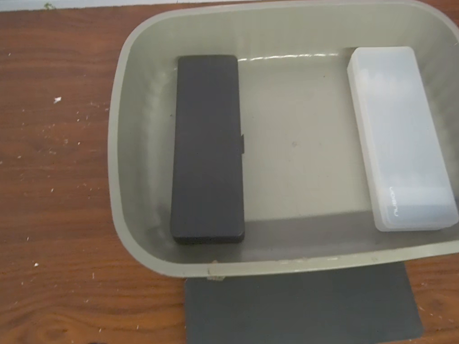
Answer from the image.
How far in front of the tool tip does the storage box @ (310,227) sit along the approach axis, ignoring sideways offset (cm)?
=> 18.1 cm
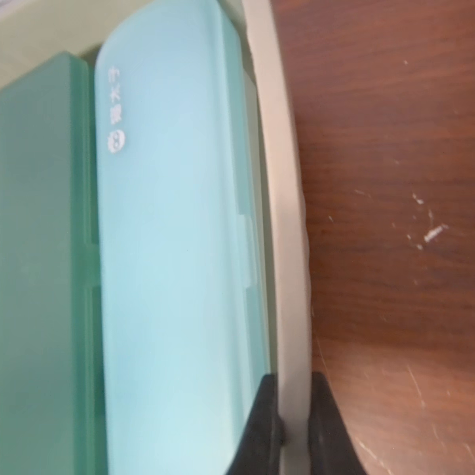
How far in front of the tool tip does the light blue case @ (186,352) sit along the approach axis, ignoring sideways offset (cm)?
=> 0.6 cm
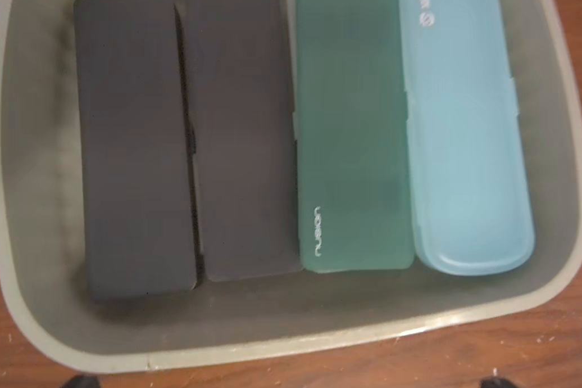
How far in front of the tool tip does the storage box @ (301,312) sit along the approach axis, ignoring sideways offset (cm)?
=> 11.6 cm
